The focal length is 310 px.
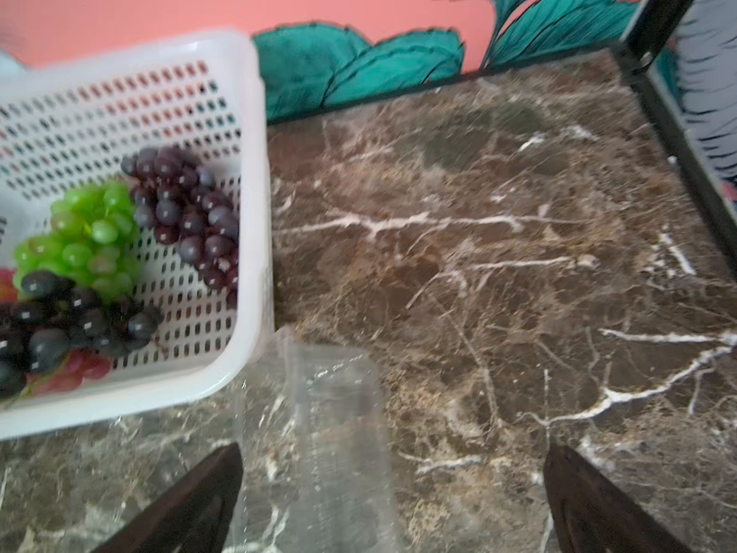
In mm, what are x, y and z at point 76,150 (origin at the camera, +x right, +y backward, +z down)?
(-274, -316, -110)

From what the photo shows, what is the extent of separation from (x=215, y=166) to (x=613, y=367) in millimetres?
405

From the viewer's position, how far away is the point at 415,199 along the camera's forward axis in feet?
0.996

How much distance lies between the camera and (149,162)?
281mm

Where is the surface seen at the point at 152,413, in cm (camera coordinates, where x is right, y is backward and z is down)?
(-18.4, -27.6, 10.9)

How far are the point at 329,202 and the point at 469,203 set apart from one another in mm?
138

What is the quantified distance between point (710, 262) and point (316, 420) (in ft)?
1.146

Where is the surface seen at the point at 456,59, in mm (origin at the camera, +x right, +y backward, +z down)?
(105, -363, -237)

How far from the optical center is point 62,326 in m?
0.225

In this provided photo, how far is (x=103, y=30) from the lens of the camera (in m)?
0.306

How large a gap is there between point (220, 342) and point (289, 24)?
0.293 m

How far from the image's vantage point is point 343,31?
1.077 ft

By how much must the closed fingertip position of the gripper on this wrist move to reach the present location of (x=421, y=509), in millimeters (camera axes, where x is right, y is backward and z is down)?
(32, -126, 105)

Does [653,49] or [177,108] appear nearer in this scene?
[177,108]

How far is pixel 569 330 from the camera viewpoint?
242mm

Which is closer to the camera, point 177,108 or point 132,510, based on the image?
point 132,510

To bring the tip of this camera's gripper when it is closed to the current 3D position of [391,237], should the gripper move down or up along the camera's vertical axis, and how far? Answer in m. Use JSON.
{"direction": "up", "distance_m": 0.087}

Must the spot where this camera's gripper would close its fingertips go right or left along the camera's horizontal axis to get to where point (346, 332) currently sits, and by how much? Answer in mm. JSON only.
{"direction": "left", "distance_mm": 25}

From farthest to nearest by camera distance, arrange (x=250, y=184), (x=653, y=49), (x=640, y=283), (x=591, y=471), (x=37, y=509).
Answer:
1. (x=653, y=49)
2. (x=37, y=509)
3. (x=640, y=283)
4. (x=250, y=184)
5. (x=591, y=471)

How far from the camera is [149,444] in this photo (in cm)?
26.8

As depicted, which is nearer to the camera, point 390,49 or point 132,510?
point 132,510

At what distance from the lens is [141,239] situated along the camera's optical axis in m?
0.328

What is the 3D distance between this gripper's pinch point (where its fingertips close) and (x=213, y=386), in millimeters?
113

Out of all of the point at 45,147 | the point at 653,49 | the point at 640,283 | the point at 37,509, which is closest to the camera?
the point at 640,283

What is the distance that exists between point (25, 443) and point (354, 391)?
11.41 inches

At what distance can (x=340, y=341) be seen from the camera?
270 millimetres

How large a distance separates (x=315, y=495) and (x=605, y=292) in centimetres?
27.9
